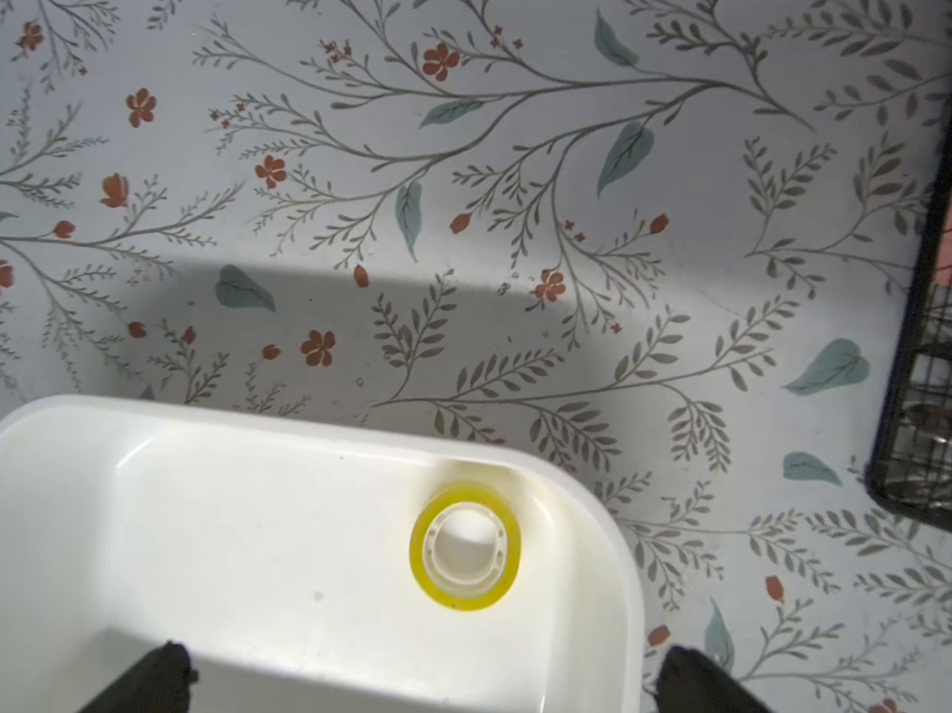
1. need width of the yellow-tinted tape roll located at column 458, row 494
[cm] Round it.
4 cm
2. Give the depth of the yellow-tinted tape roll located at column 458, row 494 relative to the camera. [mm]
205 mm
